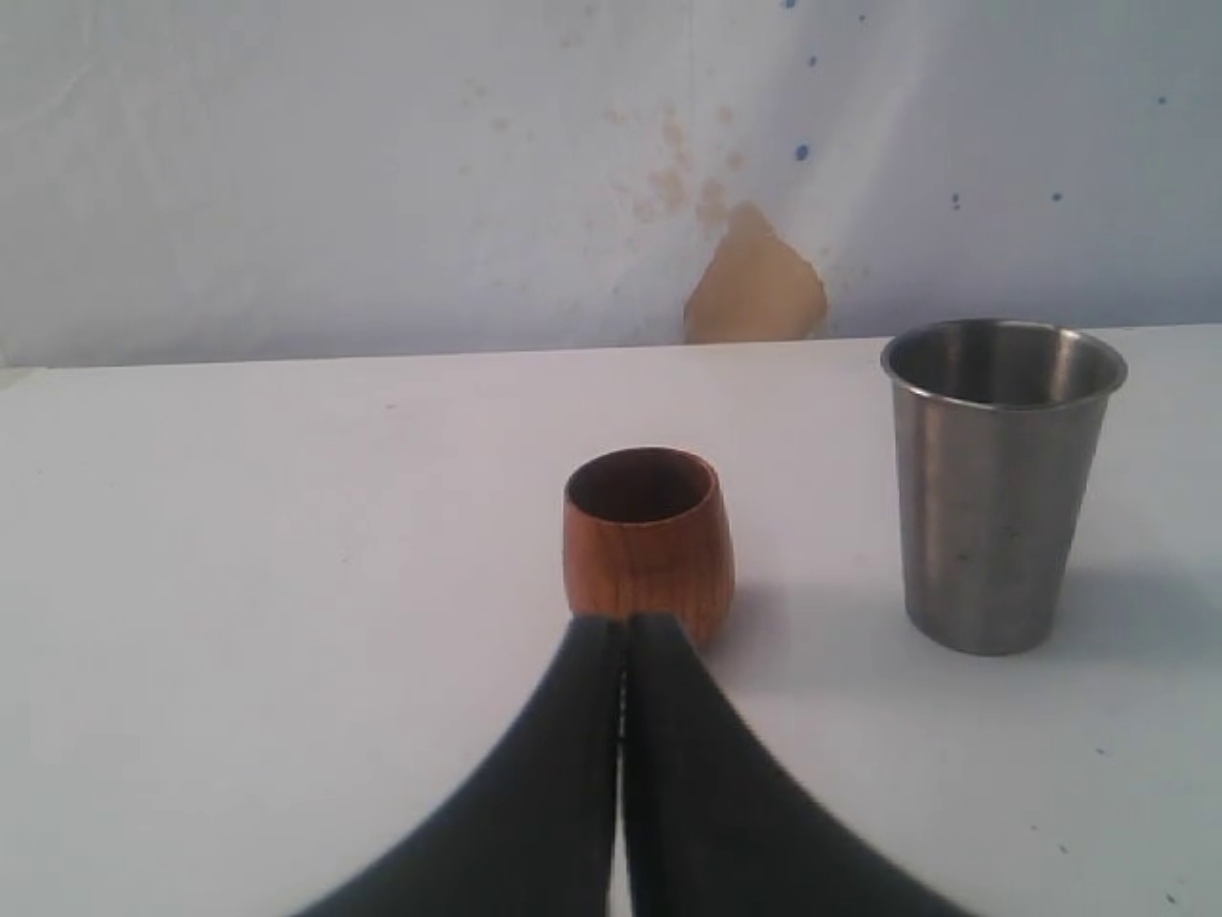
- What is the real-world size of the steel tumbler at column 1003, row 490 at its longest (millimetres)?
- It measures roughly 141 millimetres.
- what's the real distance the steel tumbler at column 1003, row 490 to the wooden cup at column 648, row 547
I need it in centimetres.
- The distance is about 13.7 centimetres.
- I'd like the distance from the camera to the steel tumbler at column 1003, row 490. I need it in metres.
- Looks like 0.352 metres.
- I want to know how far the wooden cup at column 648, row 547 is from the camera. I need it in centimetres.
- Roughly 38.3 centimetres.
